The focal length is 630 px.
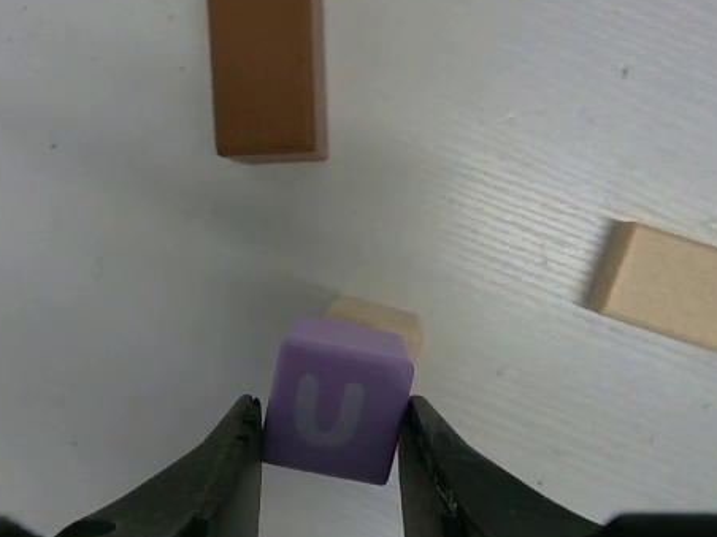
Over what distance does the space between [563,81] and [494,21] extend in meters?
0.028

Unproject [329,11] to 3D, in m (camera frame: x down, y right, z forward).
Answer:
(-0.081, -0.009, 0.203)

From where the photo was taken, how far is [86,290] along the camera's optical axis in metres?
0.216

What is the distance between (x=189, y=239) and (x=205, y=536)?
0.149m

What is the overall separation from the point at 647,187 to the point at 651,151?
0.011 metres

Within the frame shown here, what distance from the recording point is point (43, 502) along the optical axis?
0.738ft

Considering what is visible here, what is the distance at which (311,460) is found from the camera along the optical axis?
13.7cm

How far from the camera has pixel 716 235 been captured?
0.198 m

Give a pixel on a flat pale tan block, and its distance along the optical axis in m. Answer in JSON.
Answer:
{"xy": [706, 295], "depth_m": 0.185}

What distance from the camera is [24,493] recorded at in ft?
0.739

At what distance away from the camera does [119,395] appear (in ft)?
0.718

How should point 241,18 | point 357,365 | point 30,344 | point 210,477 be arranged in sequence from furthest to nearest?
1. point 30,344
2. point 241,18
3. point 357,365
4. point 210,477

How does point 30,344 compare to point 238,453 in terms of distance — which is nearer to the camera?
point 238,453

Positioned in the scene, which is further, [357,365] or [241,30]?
[241,30]

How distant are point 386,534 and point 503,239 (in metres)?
0.110

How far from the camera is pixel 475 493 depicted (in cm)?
8.5

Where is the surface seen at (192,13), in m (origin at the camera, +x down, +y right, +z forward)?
(-0.083, -0.054, 0.206)

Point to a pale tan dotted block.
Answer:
(379, 319)

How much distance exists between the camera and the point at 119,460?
0.221 m

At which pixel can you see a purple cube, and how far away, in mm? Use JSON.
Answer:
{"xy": [332, 403], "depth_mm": 135}
